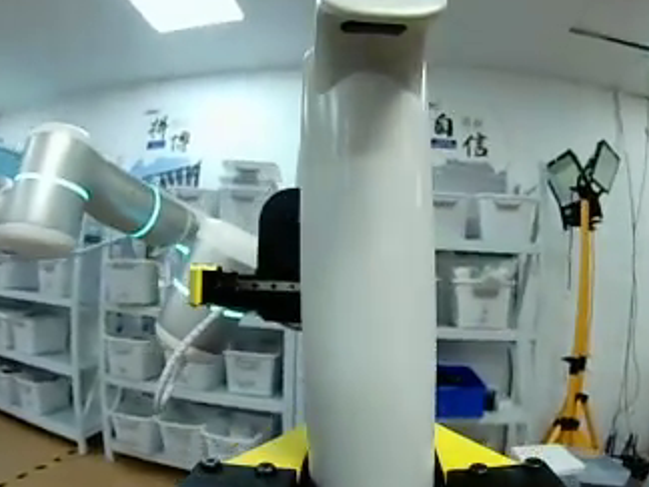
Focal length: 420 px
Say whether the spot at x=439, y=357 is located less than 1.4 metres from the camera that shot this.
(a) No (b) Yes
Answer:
(a) No
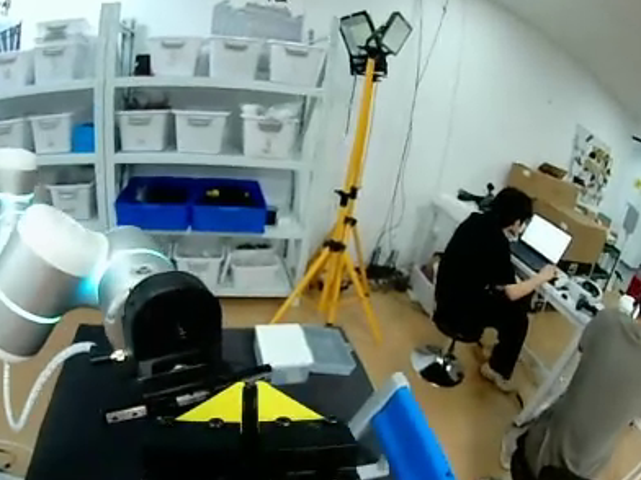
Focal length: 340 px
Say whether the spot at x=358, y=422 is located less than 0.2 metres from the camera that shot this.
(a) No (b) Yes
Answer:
(a) No
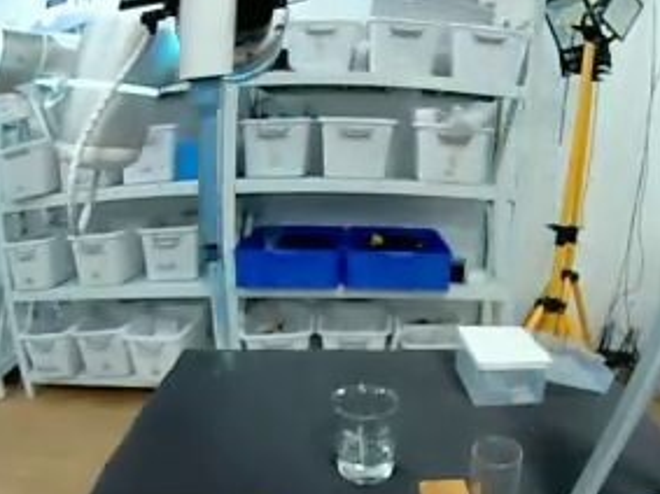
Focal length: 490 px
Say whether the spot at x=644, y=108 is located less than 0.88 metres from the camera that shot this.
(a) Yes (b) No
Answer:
(b) No
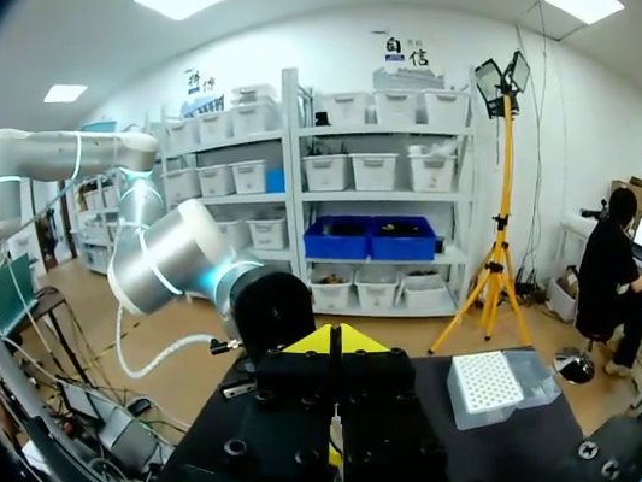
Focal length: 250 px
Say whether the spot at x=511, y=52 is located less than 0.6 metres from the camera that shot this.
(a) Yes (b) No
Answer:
(b) No
